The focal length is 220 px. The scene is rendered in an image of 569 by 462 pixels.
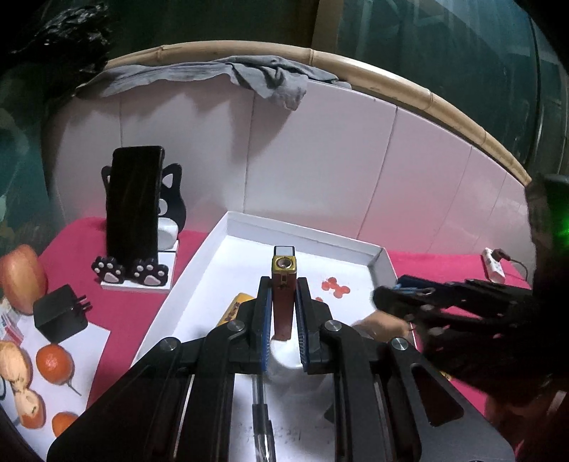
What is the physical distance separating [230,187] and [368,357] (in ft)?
0.911

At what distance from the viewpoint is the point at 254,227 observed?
32.5 centimetres

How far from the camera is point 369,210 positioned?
33.5 centimetres

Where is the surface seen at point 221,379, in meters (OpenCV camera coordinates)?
(-0.018, 0.043, 0.053)

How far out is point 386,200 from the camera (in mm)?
326

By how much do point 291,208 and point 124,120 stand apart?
11.21 inches

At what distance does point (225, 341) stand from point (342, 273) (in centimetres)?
26.5

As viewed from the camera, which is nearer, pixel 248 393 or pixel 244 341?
pixel 244 341

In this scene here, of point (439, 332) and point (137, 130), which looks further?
point (137, 130)

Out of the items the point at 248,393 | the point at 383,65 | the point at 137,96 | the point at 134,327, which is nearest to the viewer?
the point at 248,393

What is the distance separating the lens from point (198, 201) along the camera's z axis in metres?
0.304

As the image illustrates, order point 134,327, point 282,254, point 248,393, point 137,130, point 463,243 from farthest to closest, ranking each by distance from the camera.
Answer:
1. point 463,243
2. point 137,130
3. point 134,327
4. point 248,393
5. point 282,254

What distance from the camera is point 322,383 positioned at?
0.571 feet

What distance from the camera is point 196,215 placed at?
316 mm

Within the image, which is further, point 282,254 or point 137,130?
point 137,130

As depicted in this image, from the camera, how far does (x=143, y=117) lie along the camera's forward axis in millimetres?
225

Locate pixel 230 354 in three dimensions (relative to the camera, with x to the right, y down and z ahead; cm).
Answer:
(-1.8, 4.3, 6.8)

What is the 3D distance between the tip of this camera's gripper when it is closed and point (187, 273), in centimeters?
13.4

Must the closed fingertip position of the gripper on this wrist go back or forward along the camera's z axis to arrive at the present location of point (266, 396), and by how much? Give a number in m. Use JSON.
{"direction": "forward", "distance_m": 0.027}

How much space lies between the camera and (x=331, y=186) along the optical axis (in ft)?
1.010

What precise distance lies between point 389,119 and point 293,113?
0.137 m

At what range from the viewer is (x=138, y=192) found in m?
0.215

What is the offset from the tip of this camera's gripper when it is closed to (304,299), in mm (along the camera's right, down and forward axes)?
(11, -4, -31)

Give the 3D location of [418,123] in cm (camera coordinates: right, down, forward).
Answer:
(20.6, -16.6, 25.5)

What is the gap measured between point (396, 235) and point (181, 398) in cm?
40.1

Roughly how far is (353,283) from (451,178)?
0.273m

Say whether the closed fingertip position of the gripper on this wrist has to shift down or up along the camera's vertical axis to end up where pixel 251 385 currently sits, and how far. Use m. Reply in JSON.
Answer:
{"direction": "down", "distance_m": 0.104}
